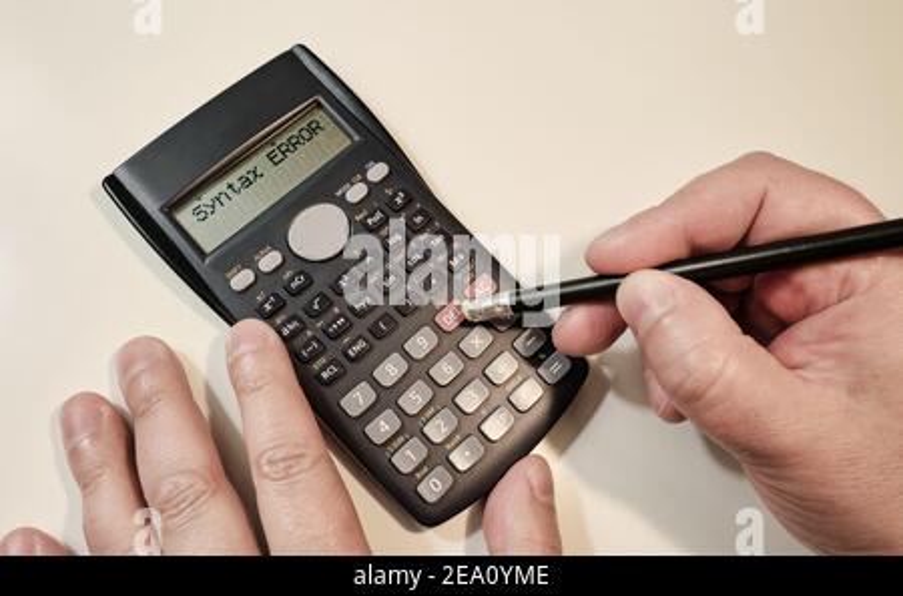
The display bezel at (251, 151) lies at roughly 18.0 in from the camera.
The calculator lcd screen at (261, 177) appears at a camera distance of 17.9 in.
The black scientific calculator at (302, 271) sits 17.6 in from the camera.
A straight line from the calculator lcd screen at (261, 177) to the calculator keypad at (406, 344) would be 2.9 in long.
The camera is separated from point (827, 316) by 16.9 in.
